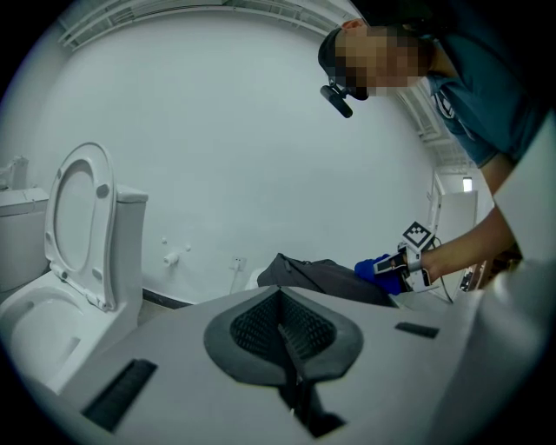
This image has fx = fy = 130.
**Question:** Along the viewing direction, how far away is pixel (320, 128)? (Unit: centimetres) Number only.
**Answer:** 72

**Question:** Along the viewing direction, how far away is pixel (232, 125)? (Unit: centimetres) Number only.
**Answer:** 60

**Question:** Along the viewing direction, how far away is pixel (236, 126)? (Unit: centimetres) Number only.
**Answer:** 61

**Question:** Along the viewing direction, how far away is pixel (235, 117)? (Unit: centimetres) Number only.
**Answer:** 60

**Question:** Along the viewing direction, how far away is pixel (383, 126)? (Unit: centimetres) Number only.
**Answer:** 88

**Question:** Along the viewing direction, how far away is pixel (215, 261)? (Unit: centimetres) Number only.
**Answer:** 68

